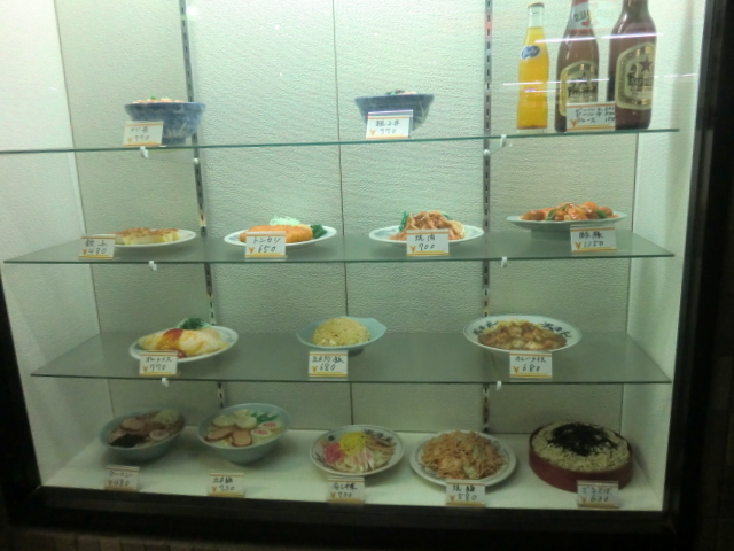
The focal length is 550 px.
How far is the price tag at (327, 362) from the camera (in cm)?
101.7
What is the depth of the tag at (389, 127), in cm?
90.2
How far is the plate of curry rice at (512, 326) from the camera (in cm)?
110.4
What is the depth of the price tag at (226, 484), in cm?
107.9
